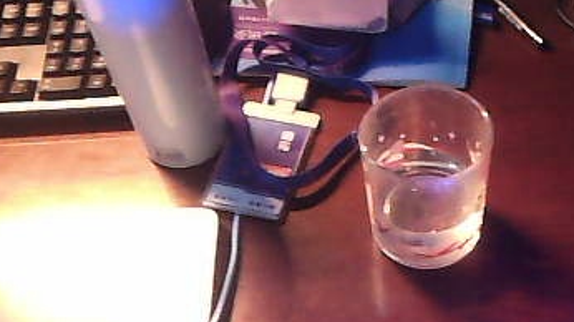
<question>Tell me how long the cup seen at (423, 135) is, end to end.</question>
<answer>It's about 11.5 centimetres long.</answer>
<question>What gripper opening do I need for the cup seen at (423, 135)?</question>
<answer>Around 7.3 centimetres across.</answer>
